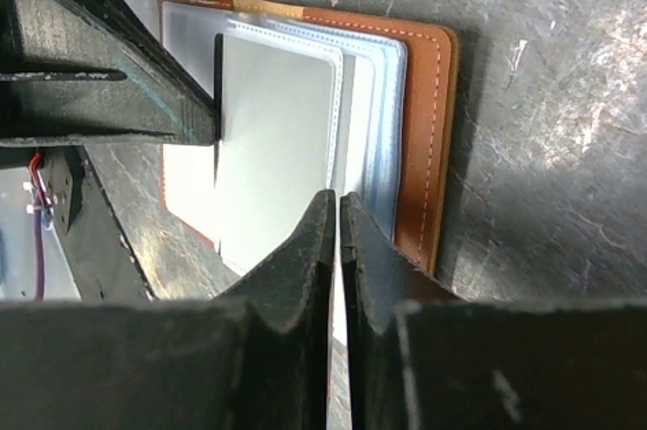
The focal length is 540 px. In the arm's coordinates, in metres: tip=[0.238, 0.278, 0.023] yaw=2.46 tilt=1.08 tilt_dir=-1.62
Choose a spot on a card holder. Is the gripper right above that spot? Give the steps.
Card holder: pixel (428, 140)
Going straight down, the gripper lands at: (375, 195)
Offset right in the picture ≈ 0.026 m
Offset up in the picture ≈ 0.019 m
Picture right, in the arm's axes = (cos(yaw), sin(yaw)) = (cos(2.46), sin(2.46)) = (-0.777, 0.630)
Picture up, in the arm's axes = (-sin(yaw), cos(yaw)) = (-0.630, -0.777)
Move = offset right × picture right + offset up × picture up = 0.026 × (-0.777, 0.630) + 0.019 × (-0.630, -0.777) = (-0.032, 0.002) m
Target = tip + move = (0.238, 0.278) + (-0.032, 0.002) = (0.206, 0.280) m
Length of the move = √((-0.032)² + 0.002²) = 0.032 m
Lined up (within 0.02 m)? 0.032 ≥ 0.02, so no
